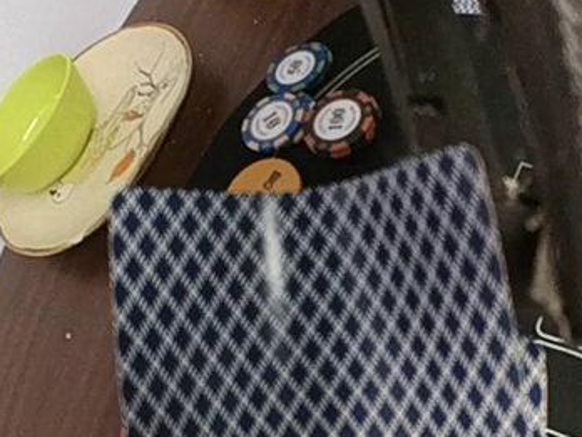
Need depth of the surface at 457,223 from the camera. (in millimeters) Format: JSON
=> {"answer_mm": 66}
Need depth of the surface at 350,144 from the camera. (in millimeters) Format: JSON
=> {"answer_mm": 281}
Need depth of the surface at 179,250 from the camera. (in millimeters) Format: JSON
=> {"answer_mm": 65}
